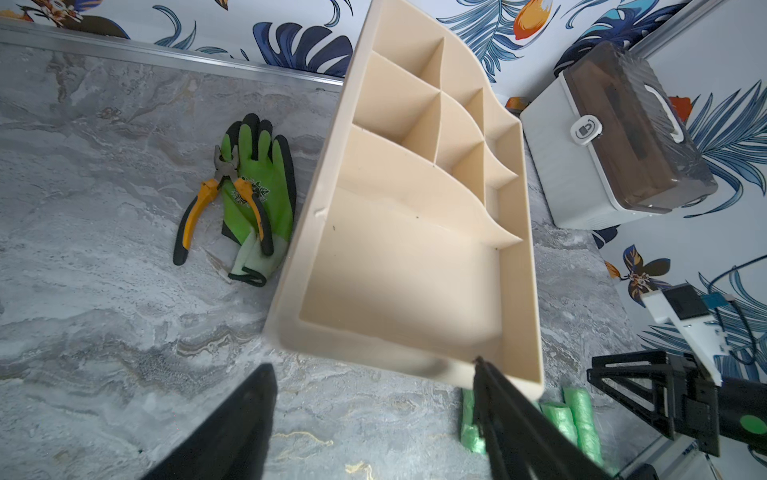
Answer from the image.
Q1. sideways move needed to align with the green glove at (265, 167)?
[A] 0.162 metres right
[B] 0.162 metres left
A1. B

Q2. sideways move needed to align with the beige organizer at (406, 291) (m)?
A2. 0.017 metres right.

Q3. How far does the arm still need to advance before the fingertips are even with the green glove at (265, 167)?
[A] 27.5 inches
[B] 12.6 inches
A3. B

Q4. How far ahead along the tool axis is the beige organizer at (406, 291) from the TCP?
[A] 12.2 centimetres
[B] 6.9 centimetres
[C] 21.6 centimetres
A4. B

